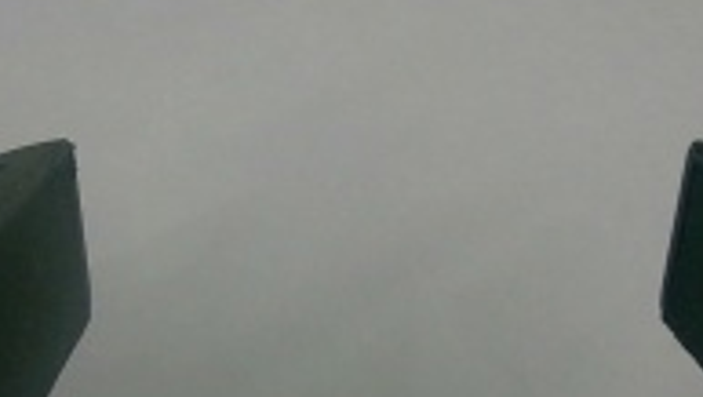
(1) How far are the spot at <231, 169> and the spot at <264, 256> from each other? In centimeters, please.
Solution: 2.3 cm
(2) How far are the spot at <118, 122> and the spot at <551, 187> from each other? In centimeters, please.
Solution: 9.7 cm
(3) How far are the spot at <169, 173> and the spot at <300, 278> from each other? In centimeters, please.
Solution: 3.8 cm
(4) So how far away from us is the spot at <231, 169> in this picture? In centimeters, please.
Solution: 17.0 cm
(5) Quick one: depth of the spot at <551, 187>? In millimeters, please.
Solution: 172 mm
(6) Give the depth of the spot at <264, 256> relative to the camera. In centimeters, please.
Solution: 15.8 cm
